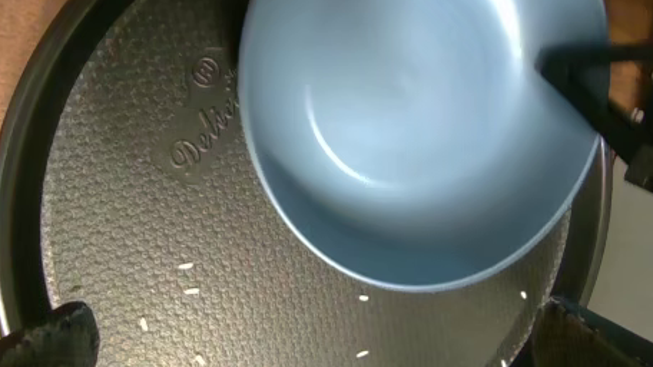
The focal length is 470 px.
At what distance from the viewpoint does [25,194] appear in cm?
19.2

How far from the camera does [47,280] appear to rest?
0.684 feet

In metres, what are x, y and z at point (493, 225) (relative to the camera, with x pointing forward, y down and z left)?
(0.258, 0.023, -0.091)

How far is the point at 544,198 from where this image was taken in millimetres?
256

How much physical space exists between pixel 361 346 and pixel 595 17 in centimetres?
22.4

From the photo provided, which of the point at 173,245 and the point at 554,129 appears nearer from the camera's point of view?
the point at 173,245

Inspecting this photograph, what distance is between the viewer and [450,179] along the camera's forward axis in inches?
11.00

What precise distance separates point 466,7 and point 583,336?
22.8 cm

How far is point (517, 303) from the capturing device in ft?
1.078

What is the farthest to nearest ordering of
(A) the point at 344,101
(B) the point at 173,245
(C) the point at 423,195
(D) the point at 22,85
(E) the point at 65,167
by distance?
1. (C) the point at 423,195
2. (A) the point at 344,101
3. (B) the point at 173,245
4. (E) the point at 65,167
5. (D) the point at 22,85

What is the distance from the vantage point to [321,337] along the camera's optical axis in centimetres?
27.0

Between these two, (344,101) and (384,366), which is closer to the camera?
(344,101)

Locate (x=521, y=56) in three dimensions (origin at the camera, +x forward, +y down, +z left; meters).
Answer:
(0.273, -0.075, -0.116)

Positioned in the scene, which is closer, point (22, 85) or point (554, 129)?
point (22, 85)

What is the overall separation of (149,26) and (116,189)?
0.253 feet

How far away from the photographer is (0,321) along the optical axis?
189mm

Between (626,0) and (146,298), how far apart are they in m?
0.375

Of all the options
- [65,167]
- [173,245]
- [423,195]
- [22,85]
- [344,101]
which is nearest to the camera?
[22,85]

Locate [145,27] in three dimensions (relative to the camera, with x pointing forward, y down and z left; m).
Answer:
(0.208, -0.071, 0.083)

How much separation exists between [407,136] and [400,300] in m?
0.100

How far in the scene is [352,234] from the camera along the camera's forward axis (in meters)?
0.242

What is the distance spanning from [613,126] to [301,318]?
19.1cm

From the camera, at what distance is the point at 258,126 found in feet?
0.685
